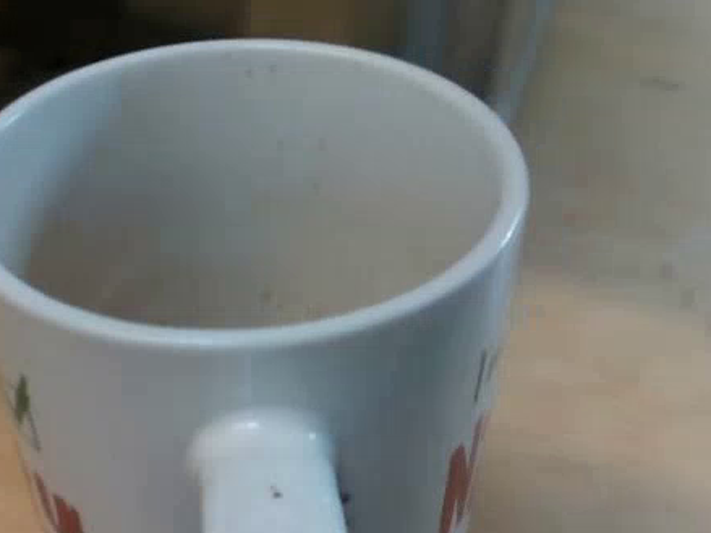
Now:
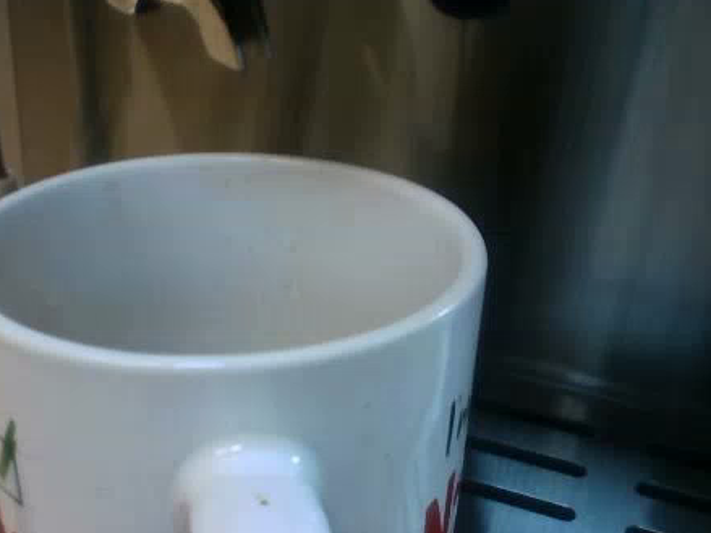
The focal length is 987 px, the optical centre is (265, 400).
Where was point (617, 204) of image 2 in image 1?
out of view
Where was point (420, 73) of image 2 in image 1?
out of view
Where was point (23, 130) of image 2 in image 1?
out of view
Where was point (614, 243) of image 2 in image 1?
out of view
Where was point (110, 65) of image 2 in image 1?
out of view
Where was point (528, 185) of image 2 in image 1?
out of view
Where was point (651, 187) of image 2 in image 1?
out of view
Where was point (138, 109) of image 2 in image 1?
out of view
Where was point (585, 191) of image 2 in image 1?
out of view
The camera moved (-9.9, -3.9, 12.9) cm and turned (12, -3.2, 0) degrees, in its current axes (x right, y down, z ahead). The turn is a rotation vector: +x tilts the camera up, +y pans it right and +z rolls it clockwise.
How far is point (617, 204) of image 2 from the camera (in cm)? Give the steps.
In image 1: out of view, so can't triangulate
Estimated depth ≈ 23.6 cm
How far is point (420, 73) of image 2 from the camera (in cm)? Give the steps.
In image 1: out of view, so can't triangulate
Estimated depth ≈ 23.1 cm
